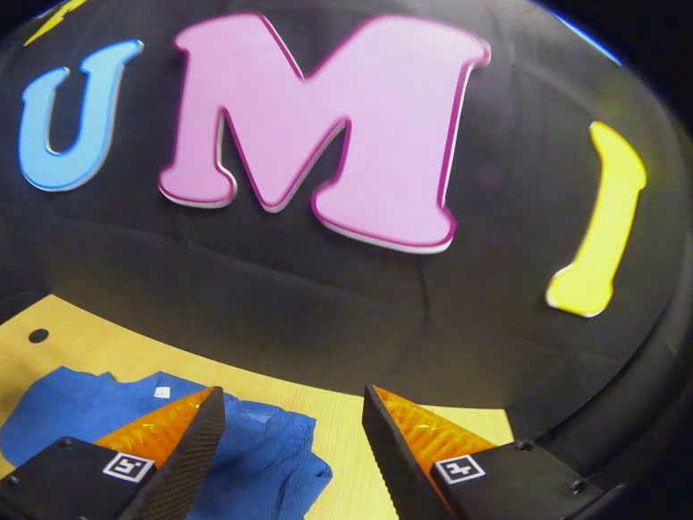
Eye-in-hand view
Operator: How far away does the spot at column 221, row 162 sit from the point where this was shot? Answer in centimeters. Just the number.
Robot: 30.6
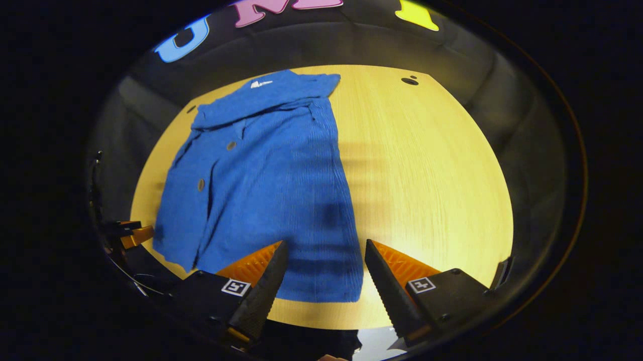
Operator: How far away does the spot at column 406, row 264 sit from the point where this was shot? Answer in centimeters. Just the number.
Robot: 9.4
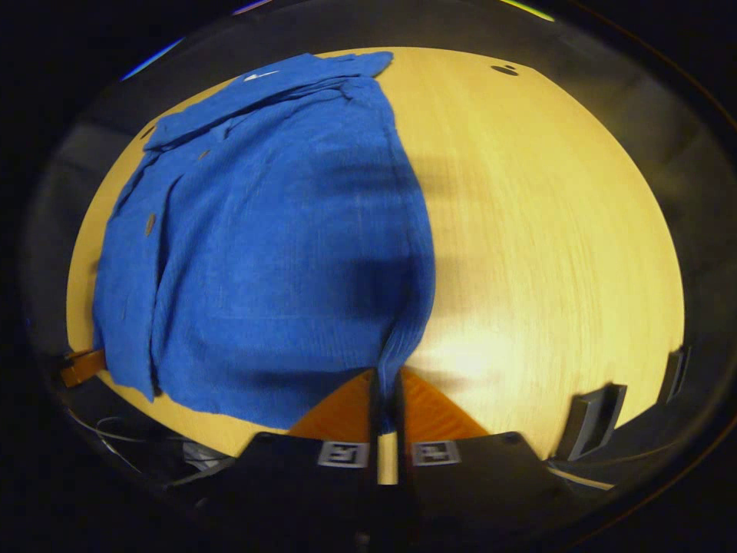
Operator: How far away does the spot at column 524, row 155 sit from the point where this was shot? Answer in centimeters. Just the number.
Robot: 17.3
